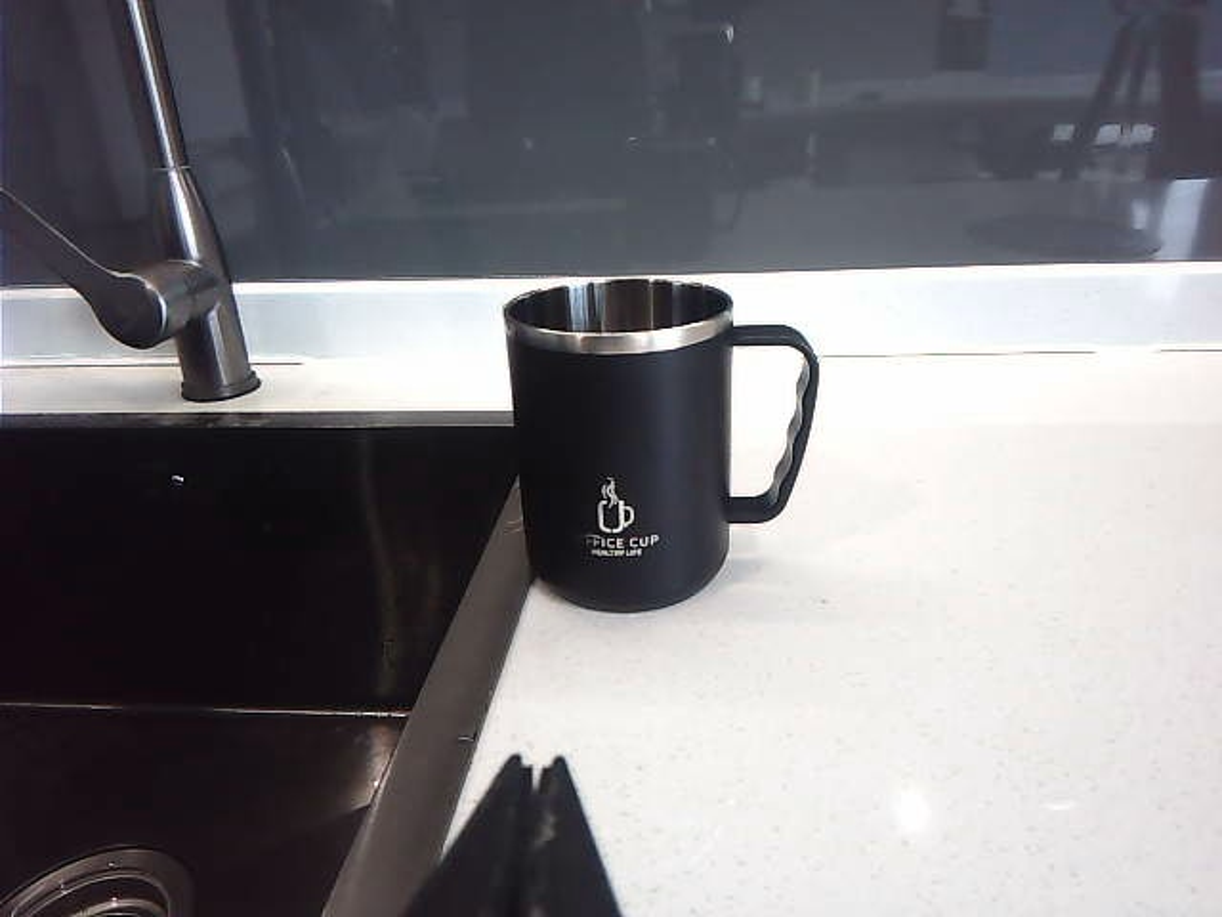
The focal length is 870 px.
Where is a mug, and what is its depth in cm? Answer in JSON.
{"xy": [621, 444], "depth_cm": 29.6}
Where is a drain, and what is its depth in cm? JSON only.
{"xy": [96, 887], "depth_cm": 46.3}
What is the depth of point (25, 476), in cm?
53.0
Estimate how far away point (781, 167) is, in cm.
57.1
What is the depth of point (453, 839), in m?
0.234
